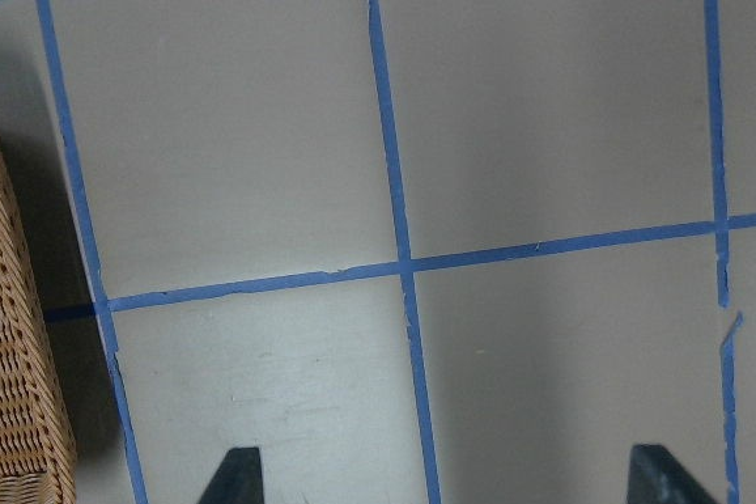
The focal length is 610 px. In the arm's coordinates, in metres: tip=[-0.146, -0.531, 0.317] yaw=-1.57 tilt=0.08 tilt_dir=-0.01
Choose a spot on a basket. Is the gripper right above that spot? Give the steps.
Basket: pixel (21, 437)
Where the gripper would land: (424, 310)
Error right in the picture ~ -0.314 m
Error up in the picture ~ -0.093 m
Picture right, in the arm's axes = (cos(yaw), sin(yaw)) = (cos(-1.57), sin(-1.57)) = (0.001, -1.000)
Picture up, in the arm's axes = (-sin(yaw), cos(yaw)) = (1.000, 0.001)
Move = error right * picture right + error up * picture up = -0.314 * (0.001, -1.000) + (-0.093) * (1.000, 0.001) = (-0.093, 0.314) m
New position = tip + move = (-0.146, -0.531) + (-0.093, 0.314) = (-0.239, -0.217) m
Length of the move = sqrt((-0.093)**2 + 0.314**2) = 0.327 m
Lined up (within 0.02 m)? 0.327 >= 0.02, so no
